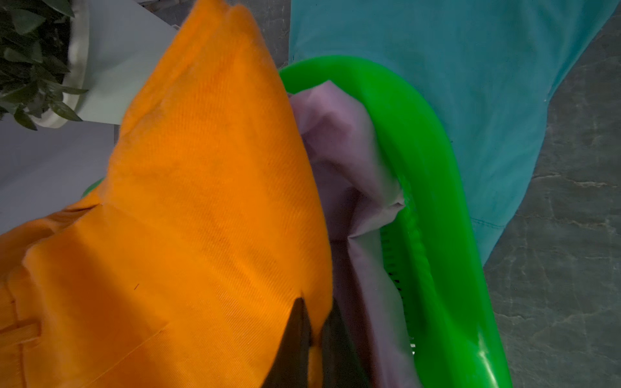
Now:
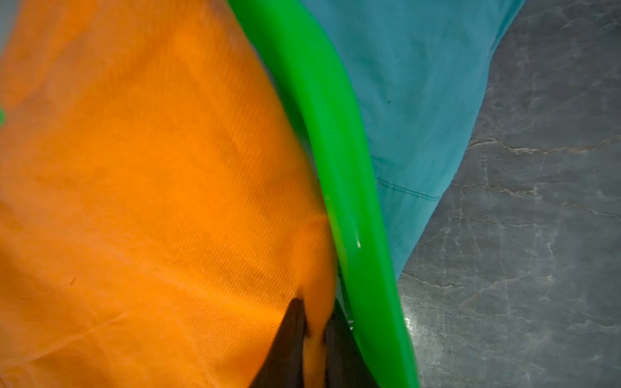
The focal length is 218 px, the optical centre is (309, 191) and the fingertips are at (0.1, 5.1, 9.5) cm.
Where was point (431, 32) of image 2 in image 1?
[489, 84]
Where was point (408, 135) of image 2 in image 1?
[472, 169]
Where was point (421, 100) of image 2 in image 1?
[483, 141]
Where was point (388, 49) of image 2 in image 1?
[454, 99]
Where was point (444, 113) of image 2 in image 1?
[505, 149]
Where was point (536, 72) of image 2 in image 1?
[596, 113]
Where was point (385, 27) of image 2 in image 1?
[451, 82]
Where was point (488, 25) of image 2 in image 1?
[544, 77]
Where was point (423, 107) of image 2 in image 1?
[485, 147]
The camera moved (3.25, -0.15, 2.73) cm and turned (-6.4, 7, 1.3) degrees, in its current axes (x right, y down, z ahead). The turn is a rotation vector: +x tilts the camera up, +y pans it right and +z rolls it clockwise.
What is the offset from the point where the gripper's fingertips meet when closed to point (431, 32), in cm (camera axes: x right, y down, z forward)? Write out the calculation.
In image 1: (489, 84)
Lens distortion: small, but non-square pixels can throw off triangulation
Depth ≈ 12.6 cm
Right of the camera ≈ 7.0 cm
Down from the camera ≈ -8.6 cm
From the fingertips = (right, down, depth) - fingertips = (7.0, -8.6, 12.6) - (0.1, 5.1, 9.5) = (6.9, -13.7, 3.1) cm
Between the fingers? no
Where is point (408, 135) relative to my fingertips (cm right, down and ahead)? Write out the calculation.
In image 1: (472, 169)
Lens distortion: small
Corrected for the turn = (472, 169) rotated by (6.4, -7, -1.3) degrees = (435, 144)
Parallax in x = 435 - 408 = 27 px
Pixels from centre = 435 - 309 = 126 px
Depth = (focal length · move right - pixels from centre · move ahead) / parallax = (218 · 3.25 - 126 · 2.73) / 27 = (708.5 - 343.98) / 27 = 364.52 / 27 = 13.5 cm
Right of the camera ≈ 6.1 cm
Down from the camera ≈ -3.2 cm
From the fingertips = (right, down, depth) - fingertips = (6.1, -3.2, 13.5) - (0.1, 5.1, 9.5) = (6.0, -8.3, 4.0) cm
Between the fingers? no
